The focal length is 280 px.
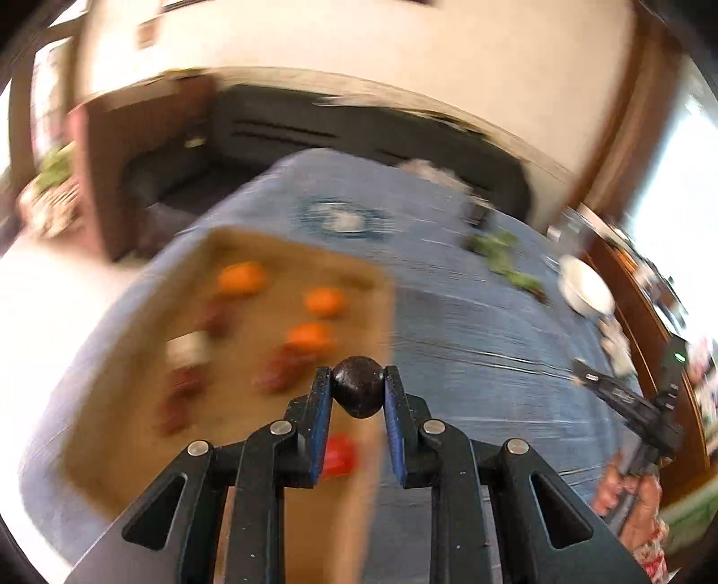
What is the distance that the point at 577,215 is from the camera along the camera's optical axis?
463mm

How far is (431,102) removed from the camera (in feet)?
3.84

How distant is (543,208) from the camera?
136.6 centimetres

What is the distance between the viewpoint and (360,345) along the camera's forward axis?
0.26 meters

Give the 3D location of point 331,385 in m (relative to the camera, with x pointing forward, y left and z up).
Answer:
(0.106, 0.010, -0.033)

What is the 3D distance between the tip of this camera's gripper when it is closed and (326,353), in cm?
10.2

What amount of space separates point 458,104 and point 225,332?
62.38 inches

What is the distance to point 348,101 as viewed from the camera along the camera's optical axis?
3.598 ft

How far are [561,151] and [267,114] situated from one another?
5.567ft

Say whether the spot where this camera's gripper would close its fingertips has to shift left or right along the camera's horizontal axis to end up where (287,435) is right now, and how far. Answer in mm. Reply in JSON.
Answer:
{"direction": "left", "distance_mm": 20}

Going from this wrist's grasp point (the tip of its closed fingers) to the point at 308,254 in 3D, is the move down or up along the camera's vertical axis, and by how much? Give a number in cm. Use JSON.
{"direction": "up", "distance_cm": 8.6}

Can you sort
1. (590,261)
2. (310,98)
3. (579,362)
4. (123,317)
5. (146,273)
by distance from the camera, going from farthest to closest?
(310,98), (590,261), (579,362), (146,273), (123,317)

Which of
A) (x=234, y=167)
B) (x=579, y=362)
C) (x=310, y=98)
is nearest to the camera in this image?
(x=579, y=362)

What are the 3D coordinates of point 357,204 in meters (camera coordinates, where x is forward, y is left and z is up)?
(0.466, 0.000, 0.172)

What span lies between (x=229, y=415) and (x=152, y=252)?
138.2 cm

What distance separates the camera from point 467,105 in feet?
3.74

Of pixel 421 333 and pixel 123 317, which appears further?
pixel 421 333

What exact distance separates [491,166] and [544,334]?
1168mm

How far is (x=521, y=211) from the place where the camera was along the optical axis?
48.83 inches

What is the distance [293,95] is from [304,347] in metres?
1.45

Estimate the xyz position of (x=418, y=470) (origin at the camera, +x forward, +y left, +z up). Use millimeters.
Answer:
(60, -16, -43)

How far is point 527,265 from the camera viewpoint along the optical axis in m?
0.50

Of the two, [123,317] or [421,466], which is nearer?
[421,466]

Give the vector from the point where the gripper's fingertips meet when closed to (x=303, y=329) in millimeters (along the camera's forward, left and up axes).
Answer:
(98, 45, 12)

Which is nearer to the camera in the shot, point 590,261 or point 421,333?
point 421,333

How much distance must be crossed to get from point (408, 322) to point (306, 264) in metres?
0.13

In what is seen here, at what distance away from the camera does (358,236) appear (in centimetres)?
39.6
